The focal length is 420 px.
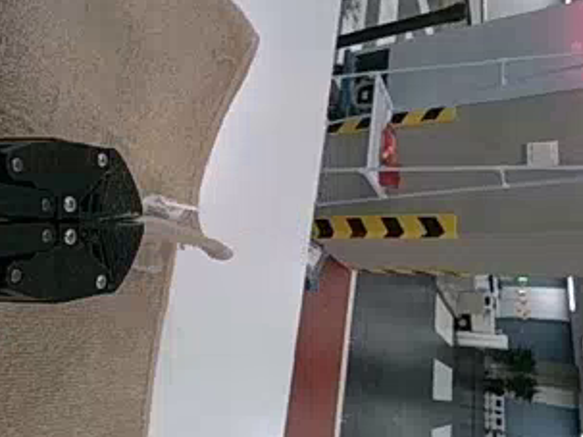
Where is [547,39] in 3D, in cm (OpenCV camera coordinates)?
(128.8, -90.2, 211.2)

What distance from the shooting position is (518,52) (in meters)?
2.15

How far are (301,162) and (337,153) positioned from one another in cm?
193.6

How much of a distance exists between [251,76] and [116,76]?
0.18m

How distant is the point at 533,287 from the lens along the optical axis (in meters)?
12.56

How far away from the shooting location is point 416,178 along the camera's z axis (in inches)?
82.81

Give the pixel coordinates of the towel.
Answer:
(89, 76)

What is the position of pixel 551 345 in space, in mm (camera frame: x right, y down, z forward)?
(7374, 3616, 11939)

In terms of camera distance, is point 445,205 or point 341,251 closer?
point 445,205

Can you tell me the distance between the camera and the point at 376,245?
2.31 m

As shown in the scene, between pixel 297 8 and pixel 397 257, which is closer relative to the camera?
pixel 297 8

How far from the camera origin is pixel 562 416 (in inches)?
445.09

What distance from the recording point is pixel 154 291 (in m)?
0.28

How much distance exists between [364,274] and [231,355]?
308.8 centimetres

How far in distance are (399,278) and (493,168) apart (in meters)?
2.88

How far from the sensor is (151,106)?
280mm

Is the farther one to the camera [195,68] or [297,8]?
[297,8]

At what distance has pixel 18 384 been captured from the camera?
21.0 cm
